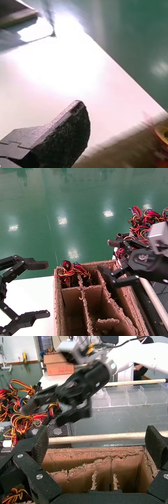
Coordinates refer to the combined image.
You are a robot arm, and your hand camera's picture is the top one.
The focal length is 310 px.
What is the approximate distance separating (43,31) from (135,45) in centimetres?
75.3

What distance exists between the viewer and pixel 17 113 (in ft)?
2.918

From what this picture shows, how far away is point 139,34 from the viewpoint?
2.399 m

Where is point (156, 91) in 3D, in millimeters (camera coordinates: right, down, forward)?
(439, 45, 1831)

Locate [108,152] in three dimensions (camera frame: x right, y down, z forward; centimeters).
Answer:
(2.9, 7.9, 36.1)

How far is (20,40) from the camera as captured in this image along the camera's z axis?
1.736m

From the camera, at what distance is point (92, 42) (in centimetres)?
113.3

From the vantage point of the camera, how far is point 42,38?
174.8cm

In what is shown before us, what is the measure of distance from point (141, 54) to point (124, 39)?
0.888ft

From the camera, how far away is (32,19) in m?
1.821

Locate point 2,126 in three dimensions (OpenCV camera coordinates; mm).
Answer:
(-199, 108, 860)

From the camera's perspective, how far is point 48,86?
96.2 centimetres

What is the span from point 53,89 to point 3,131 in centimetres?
18.1

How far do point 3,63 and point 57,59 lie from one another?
172mm

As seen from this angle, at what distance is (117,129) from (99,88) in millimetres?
177

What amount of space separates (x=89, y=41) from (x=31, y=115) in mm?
390

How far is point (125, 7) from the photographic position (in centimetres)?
282.9

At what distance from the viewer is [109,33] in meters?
2.509
